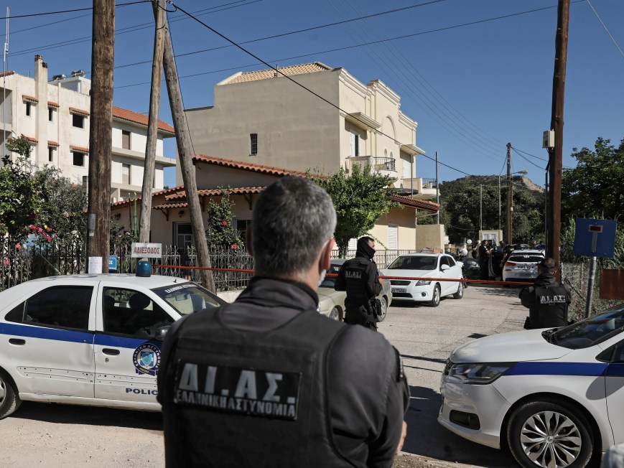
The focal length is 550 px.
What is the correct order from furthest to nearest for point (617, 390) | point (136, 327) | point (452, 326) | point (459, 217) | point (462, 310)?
point (459, 217)
point (462, 310)
point (452, 326)
point (136, 327)
point (617, 390)

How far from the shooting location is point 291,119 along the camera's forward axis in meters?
31.8

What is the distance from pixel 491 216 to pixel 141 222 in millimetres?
55810

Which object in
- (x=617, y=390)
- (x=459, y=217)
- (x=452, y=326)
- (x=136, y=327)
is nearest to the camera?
(x=617, y=390)

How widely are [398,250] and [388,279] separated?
36.9 feet

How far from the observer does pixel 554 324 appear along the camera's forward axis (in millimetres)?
6450

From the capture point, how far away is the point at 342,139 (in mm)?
30318

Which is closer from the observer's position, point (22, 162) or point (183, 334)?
point (183, 334)

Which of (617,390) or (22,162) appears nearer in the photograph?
(617,390)

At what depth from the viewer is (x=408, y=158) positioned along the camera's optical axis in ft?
135

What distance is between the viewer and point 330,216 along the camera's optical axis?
173cm

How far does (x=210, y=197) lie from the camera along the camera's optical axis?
2109cm

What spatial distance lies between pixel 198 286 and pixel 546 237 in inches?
318

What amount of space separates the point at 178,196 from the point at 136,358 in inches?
667

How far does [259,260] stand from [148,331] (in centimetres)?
419

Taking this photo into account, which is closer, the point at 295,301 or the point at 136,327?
the point at 295,301

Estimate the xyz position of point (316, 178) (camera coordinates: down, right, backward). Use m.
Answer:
(-1.99, 0.16, -19.61)

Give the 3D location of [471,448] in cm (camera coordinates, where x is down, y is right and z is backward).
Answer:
(205, 152, -520)

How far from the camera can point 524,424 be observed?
15.0 ft

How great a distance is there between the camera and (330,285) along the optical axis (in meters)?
11.8

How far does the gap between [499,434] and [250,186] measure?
17.5m

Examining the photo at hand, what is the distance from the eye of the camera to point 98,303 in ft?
18.4

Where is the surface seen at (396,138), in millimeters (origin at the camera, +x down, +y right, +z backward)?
(-6574, 5762, -37466)
